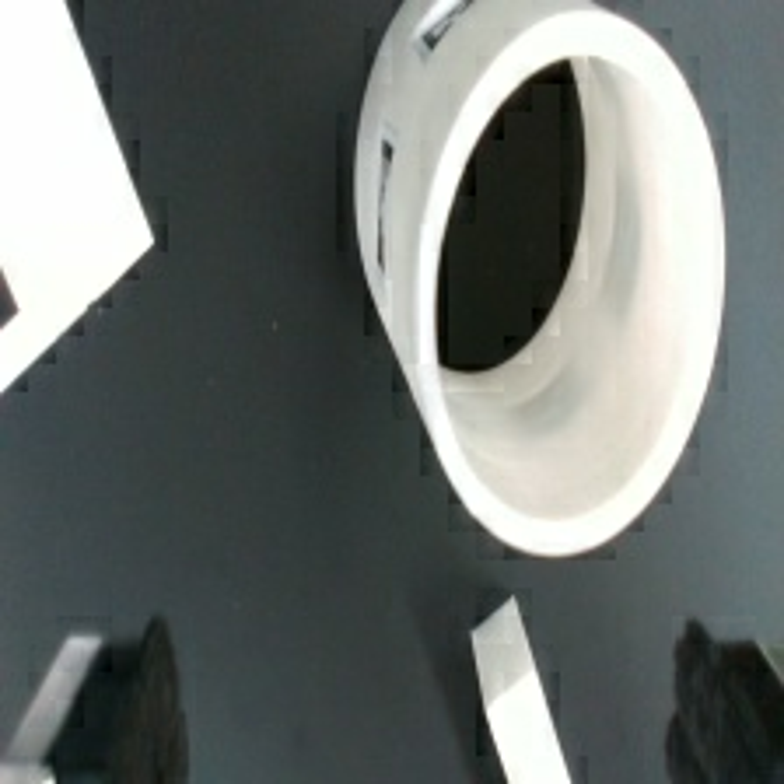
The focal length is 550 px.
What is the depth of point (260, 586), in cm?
23.0
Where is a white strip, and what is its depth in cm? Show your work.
Position in the image: (516, 705)
Edge pixels: (484, 707), (541, 690)
Apparent span = √((541 - 484)² + (707 - 690)²) = 59 px
Real span ≈ 2.2 cm
Distance = focal length × real span / apparent span = 550 × 2.2 / 59 = 20.5 cm
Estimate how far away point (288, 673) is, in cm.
23.8
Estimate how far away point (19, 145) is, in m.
0.19
